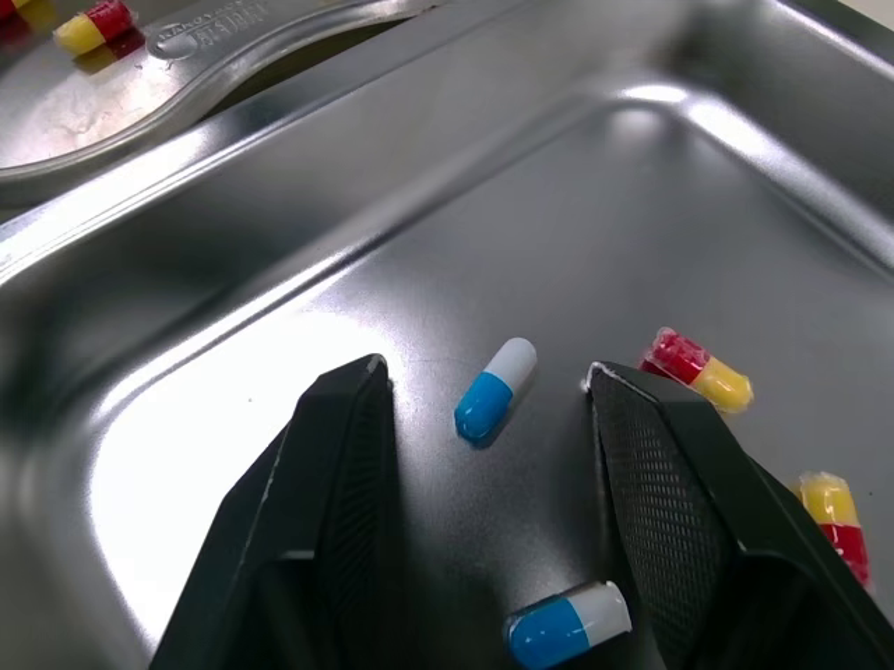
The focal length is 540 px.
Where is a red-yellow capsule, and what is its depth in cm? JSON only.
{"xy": [701, 371], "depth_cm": 10.1}
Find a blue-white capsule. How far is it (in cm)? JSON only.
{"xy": [495, 390], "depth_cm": 10.3}
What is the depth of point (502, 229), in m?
0.12
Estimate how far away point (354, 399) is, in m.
0.09
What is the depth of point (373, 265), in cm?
11.9
